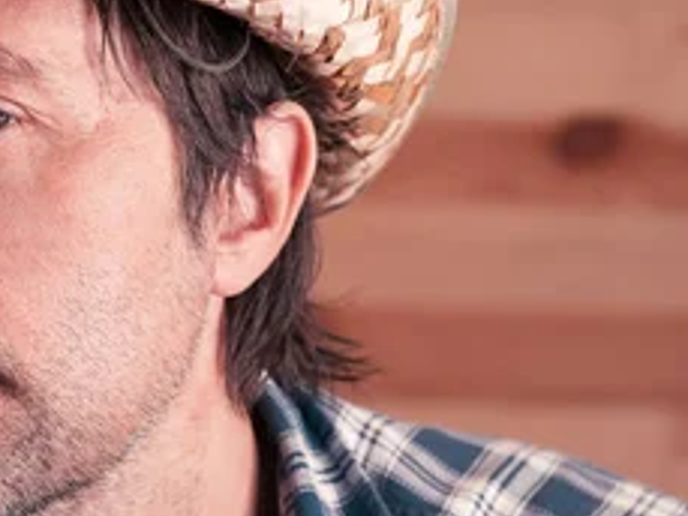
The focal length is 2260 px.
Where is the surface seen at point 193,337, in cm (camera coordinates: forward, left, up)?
(145, 10, -5)

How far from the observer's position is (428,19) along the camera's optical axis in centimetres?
155

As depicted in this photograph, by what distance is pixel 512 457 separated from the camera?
1.61 m

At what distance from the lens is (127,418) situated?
137 cm

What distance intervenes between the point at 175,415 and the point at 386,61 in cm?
28

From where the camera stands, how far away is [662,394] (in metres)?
2.67

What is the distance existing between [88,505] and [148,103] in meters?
0.25

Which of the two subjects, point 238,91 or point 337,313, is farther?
point 337,313

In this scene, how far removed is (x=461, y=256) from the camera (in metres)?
2.65

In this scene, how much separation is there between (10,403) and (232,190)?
10.6 inches

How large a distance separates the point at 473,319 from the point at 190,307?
4.08ft

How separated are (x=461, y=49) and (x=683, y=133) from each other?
0.27 m

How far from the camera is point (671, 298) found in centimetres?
265

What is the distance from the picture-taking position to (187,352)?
56.5 inches

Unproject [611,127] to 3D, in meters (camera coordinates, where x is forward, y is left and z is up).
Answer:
(2.64, -0.31, 0.15)

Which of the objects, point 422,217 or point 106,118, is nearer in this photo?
point 106,118

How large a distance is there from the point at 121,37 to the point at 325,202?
34 cm

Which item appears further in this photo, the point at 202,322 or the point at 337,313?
the point at 337,313

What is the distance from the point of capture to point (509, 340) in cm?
266

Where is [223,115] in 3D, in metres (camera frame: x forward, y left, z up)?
(1.47, 0.08, 0.09)

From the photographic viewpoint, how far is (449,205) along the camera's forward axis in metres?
2.65
